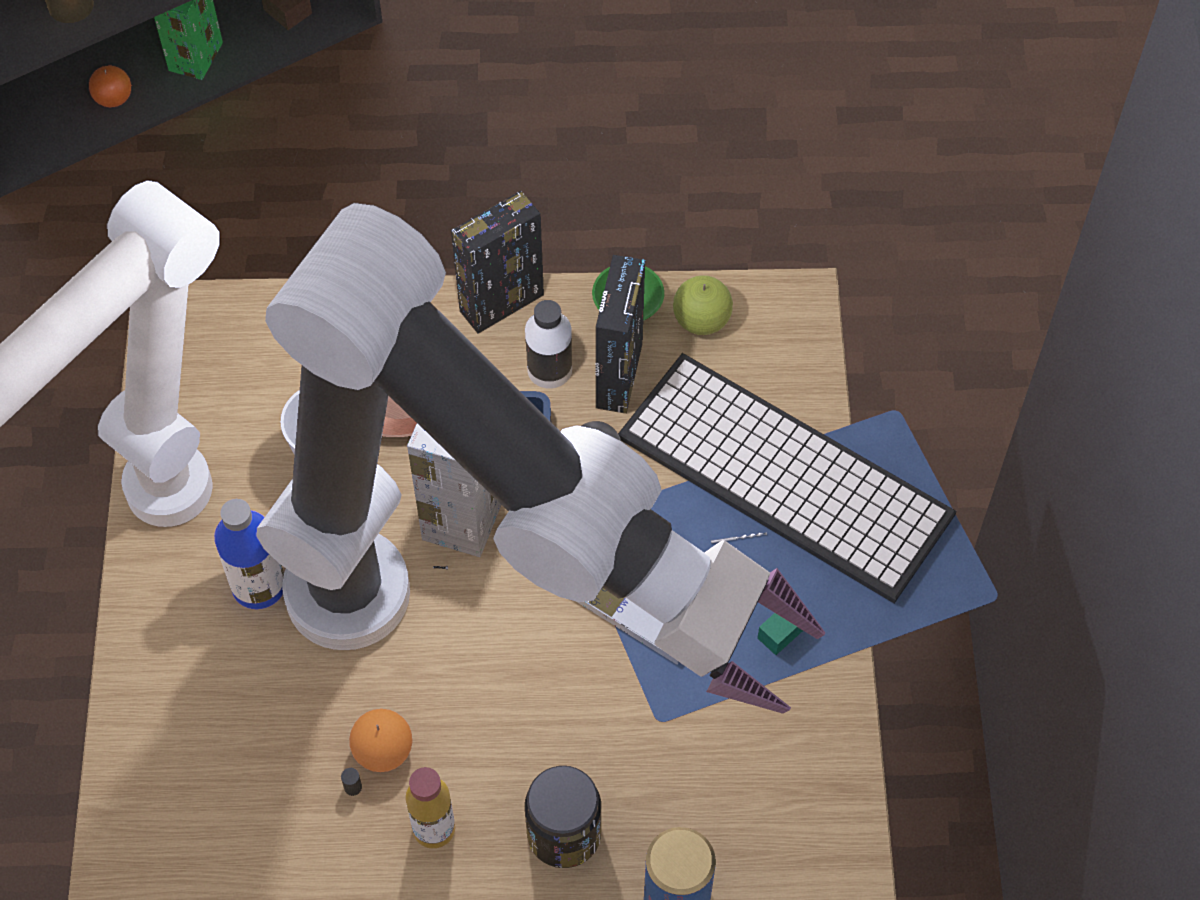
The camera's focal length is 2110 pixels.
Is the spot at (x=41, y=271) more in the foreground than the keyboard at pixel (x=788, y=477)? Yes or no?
No
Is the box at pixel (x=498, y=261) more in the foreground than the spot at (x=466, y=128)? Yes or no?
Yes
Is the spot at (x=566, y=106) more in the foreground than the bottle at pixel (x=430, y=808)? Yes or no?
No
